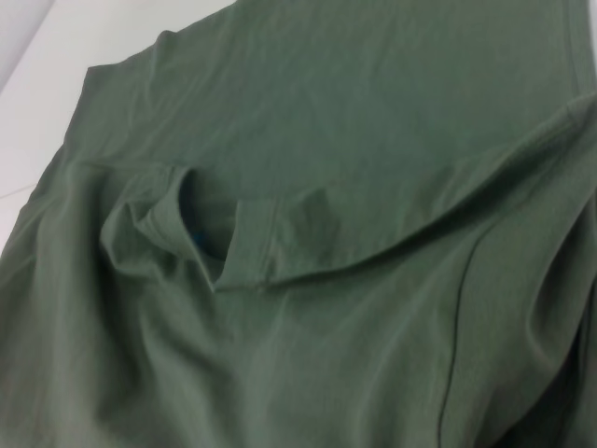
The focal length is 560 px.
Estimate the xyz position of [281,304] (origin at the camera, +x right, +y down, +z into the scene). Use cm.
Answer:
(-1.2, 4.1, 29.6)

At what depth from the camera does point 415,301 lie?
0.249 meters

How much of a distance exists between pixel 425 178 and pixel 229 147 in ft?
0.563

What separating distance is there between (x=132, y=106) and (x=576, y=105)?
41.6 centimetres

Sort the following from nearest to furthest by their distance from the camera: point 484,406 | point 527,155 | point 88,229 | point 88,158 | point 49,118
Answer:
1. point 484,406
2. point 527,155
3. point 88,229
4. point 88,158
5. point 49,118

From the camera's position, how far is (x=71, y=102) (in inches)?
26.80

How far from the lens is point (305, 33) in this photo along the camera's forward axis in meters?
0.434

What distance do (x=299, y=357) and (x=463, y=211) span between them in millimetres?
103

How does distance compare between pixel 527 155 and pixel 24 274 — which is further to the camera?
pixel 24 274

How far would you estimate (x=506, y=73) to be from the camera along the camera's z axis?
11.53 inches

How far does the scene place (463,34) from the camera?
1.077ft

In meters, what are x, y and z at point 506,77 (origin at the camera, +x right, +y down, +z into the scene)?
(0.104, -0.077, 0.291)

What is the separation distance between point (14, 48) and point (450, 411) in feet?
3.167

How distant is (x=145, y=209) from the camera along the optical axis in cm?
43.4

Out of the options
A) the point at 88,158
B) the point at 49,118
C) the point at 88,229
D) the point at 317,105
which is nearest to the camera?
the point at 317,105

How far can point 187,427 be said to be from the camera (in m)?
0.292

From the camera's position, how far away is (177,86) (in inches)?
20.31

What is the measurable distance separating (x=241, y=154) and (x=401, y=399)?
8.83 inches

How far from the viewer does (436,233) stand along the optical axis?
265 millimetres

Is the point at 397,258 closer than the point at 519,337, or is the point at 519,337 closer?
the point at 519,337

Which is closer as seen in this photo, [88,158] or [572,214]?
[572,214]

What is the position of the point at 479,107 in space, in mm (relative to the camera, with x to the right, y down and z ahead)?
(90, -61, 291)

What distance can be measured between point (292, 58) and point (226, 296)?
19.7 centimetres
